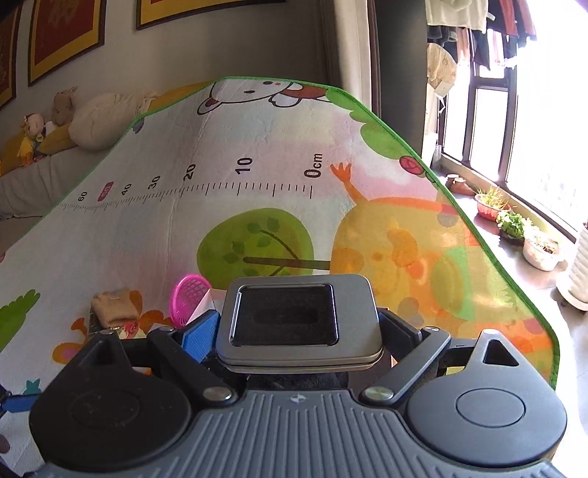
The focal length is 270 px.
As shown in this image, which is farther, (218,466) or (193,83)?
(193,83)

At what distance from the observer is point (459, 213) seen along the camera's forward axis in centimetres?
35.3

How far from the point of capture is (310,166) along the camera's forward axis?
1.245 feet

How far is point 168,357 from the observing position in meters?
0.069

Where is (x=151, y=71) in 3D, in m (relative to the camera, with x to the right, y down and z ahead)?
(-0.666, -0.794, 0.919)

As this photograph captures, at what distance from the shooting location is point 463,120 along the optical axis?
2409 mm

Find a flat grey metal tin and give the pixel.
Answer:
[298,322]

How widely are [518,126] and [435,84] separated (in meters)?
1.453

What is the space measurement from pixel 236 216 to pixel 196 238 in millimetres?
69

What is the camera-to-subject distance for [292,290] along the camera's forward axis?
13.7 centimetres

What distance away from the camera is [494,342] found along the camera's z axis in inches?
2.82

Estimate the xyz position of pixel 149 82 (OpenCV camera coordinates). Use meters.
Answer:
(-0.678, -0.746, 0.942)

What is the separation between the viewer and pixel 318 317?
0.122 m

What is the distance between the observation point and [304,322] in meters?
0.120

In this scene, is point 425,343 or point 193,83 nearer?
point 425,343

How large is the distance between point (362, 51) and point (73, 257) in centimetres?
78.6

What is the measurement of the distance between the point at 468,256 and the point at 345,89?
431 millimetres

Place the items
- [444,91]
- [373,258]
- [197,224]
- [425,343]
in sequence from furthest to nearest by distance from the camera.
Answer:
[444,91] → [197,224] → [373,258] → [425,343]
